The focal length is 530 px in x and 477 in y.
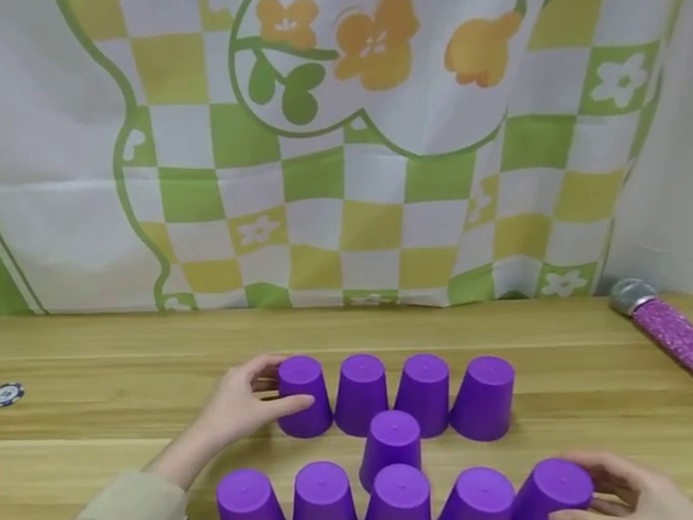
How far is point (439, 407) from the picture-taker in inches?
20.82

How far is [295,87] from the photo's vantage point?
530 mm

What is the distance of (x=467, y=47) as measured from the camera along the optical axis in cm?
52.0

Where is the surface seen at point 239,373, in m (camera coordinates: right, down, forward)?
(-0.104, 0.121, 0.496)

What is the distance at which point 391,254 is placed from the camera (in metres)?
0.664

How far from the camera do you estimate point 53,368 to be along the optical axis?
0.635m

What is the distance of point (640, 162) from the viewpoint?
25.86 inches

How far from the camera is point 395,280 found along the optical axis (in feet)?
2.262

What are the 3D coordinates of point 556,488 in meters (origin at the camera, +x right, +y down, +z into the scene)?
(0.162, 0.194, 0.403)

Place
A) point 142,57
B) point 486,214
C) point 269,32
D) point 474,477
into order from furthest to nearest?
point 486,214
point 142,57
point 269,32
point 474,477

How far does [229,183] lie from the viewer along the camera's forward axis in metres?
0.594

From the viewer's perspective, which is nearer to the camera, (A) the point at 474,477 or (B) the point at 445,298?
(A) the point at 474,477

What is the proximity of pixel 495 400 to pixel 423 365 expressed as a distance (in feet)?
0.257

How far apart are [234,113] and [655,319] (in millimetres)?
551

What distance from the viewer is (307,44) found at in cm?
50.6

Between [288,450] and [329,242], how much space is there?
28.0 cm

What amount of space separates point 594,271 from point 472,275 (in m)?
0.155

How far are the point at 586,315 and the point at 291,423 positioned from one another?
414 millimetres

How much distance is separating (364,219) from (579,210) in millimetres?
262

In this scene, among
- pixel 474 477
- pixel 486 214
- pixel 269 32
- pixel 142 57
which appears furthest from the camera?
pixel 486 214

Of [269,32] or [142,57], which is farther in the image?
[142,57]

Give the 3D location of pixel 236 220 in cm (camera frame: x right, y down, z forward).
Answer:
(-13.2, -5.2, 63.1)
